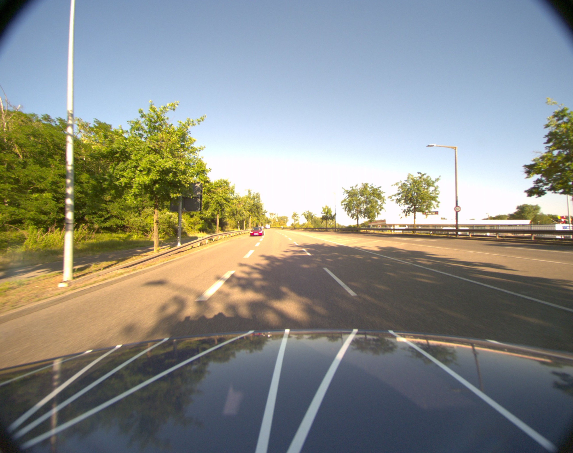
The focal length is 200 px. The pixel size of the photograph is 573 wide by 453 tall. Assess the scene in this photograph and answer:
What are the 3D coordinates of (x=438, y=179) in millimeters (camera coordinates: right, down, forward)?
(16493, -5391, 21986)

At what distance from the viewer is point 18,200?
11837 millimetres

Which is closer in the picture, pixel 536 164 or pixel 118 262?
pixel 118 262

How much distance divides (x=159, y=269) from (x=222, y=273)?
2835 mm

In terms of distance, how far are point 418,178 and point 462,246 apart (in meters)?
14.3

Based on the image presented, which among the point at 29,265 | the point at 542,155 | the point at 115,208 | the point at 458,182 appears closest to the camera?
the point at 29,265

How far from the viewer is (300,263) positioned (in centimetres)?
874

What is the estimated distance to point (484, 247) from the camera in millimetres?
12086

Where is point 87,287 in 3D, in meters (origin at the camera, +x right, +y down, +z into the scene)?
(-5.50, 1.62, 5.53)

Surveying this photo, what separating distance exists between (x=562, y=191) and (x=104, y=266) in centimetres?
2428

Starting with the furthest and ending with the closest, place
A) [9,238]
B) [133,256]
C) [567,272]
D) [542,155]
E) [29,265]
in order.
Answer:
[542,155], [9,238], [133,256], [29,265], [567,272]

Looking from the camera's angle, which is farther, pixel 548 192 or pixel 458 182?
pixel 458 182

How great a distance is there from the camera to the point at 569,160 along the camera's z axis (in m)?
11.5

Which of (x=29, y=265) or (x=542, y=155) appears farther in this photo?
(x=542, y=155)

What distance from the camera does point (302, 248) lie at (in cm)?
1400

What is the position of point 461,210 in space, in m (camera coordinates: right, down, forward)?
(15.83, -1.66, 18.29)

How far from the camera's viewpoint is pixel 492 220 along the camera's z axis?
42902 mm

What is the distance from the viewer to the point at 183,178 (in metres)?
10.4

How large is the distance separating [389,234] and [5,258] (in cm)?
3123

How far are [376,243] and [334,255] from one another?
271 inches

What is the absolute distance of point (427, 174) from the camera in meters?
22.0

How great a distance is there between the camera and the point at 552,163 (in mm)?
11923

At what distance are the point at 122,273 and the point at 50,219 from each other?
37.9ft
